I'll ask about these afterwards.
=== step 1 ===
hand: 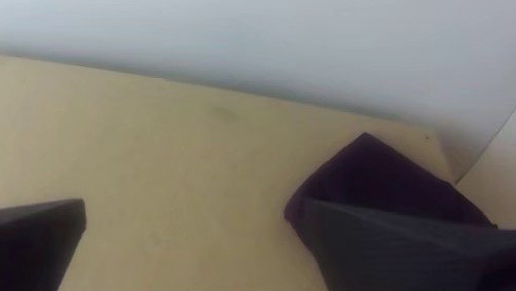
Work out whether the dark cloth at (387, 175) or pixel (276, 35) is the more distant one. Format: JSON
{"result": "pixel (276, 35)"}
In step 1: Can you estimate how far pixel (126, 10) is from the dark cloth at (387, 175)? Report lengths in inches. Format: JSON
{"result_in": 16.1}
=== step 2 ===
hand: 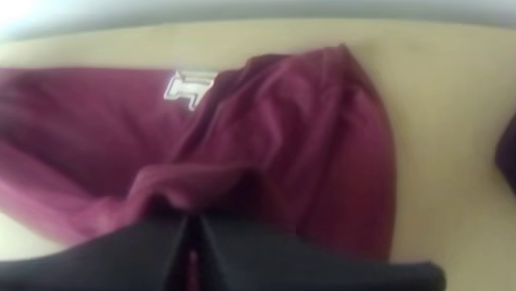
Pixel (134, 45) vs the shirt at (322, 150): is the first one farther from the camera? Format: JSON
{"result": true}
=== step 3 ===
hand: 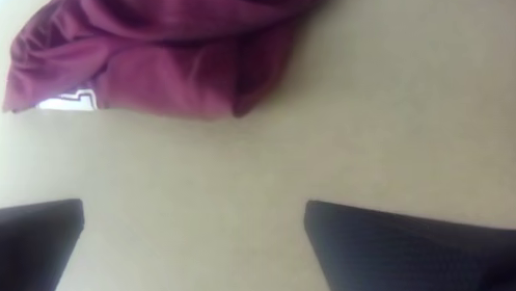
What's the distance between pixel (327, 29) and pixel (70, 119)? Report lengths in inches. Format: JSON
{"result_in": 9.1}
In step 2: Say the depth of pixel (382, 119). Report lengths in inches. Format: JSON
{"result_in": 12.1}
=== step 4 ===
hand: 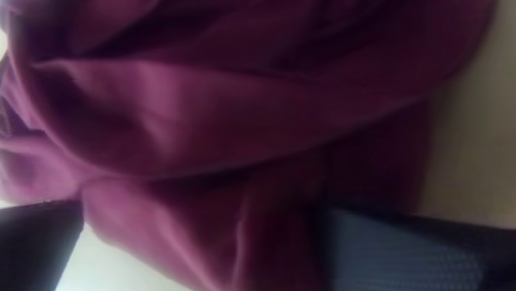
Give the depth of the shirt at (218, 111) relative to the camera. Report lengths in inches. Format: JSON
{"result_in": 3.7}
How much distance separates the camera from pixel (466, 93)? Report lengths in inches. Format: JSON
{"result_in": 4.2}
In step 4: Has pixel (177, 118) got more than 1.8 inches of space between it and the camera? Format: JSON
{"result": true}
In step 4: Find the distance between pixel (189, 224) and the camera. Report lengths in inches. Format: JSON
{"result_in": 3.7}
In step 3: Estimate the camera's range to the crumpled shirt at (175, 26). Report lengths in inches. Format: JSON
{"result_in": 8.8}
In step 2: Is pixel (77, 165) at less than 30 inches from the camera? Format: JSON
{"result": true}
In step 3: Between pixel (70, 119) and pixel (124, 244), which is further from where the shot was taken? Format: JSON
{"result": "pixel (70, 119)"}
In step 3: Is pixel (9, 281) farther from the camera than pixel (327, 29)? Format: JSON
{"result": false}
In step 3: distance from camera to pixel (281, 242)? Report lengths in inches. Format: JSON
{"result_in": 7.6}
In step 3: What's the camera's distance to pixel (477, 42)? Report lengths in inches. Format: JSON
{"result_in": 7.8}
